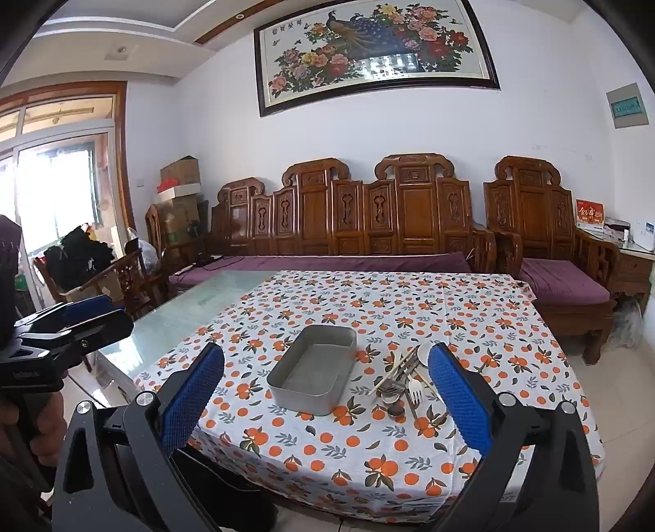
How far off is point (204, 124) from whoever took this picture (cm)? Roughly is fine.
roughly 196 cm
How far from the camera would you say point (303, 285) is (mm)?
roughly 963 mm
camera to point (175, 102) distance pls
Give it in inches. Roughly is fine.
roughly 77 in
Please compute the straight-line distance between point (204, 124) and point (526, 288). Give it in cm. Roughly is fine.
roughly 281 cm
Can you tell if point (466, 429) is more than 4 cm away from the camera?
yep
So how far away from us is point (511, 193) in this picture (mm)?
roughly 1218 mm
